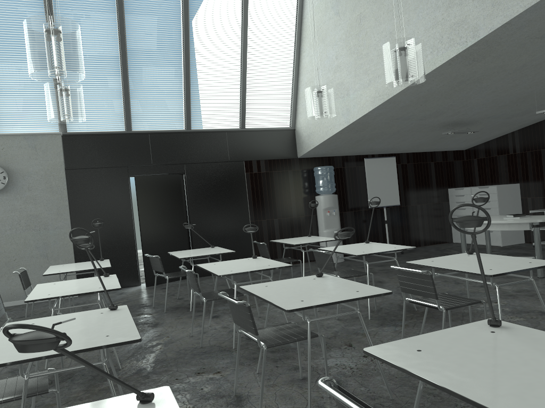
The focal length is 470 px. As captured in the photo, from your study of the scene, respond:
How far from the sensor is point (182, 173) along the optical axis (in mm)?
8117

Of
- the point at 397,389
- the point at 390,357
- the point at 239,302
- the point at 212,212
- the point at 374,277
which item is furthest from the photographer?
the point at 212,212

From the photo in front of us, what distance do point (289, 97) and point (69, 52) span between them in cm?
580

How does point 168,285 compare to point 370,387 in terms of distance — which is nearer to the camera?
point 370,387

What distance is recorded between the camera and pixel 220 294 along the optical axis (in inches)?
118

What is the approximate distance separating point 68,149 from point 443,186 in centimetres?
738

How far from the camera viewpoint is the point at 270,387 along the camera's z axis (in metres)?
3.23

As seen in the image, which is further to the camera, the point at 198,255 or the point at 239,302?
the point at 198,255

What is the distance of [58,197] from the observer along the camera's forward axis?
717cm

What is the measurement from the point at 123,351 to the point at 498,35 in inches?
186

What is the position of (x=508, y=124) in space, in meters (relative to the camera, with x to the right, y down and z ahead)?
(4.23, -1.44, 8.48)

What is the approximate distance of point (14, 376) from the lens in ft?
8.57

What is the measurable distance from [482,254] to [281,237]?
4990 millimetres

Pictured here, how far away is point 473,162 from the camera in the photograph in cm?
1014

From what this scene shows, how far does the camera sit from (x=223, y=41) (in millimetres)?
7947

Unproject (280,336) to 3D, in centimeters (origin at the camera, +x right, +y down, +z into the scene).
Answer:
(5, 83, 296)

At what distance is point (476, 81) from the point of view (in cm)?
594

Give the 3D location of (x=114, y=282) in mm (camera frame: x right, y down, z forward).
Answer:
(-1372, 685, 4089)

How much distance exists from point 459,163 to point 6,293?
892cm

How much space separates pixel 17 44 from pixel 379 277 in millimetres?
6255

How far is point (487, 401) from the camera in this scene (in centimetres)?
135

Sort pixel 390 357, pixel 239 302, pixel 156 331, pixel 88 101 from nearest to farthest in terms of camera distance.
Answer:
1. pixel 390 357
2. pixel 239 302
3. pixel 156 331
4. pixel 88 101

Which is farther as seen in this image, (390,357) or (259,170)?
(259,170)
